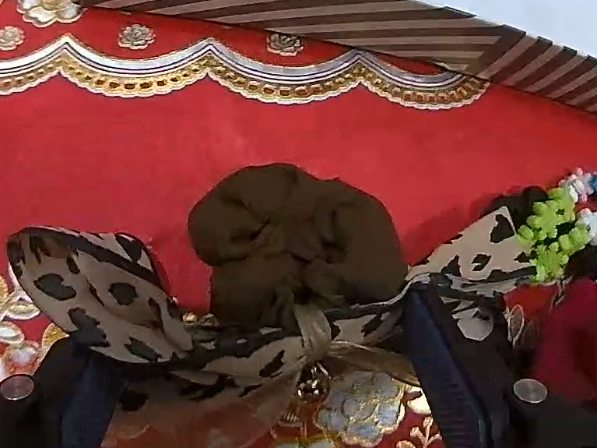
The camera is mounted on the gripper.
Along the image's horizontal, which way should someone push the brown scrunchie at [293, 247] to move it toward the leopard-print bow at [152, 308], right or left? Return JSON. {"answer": "left"}
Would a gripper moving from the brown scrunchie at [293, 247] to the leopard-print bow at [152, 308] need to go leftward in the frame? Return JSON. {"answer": "yes"}
